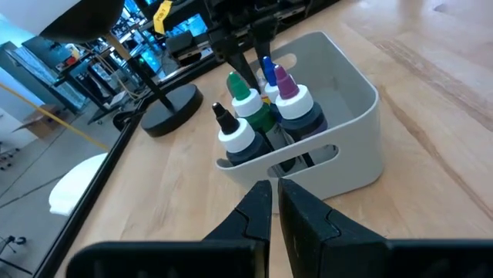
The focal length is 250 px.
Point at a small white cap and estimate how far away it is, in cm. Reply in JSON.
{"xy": [236, 141], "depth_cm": 20.1}
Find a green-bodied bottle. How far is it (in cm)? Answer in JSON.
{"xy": [252, 109], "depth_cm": 23.6}
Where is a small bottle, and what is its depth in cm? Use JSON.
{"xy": [303, 122], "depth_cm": 20.1}
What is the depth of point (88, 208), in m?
0.452
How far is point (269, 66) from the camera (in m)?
0.226
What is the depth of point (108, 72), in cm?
423.8
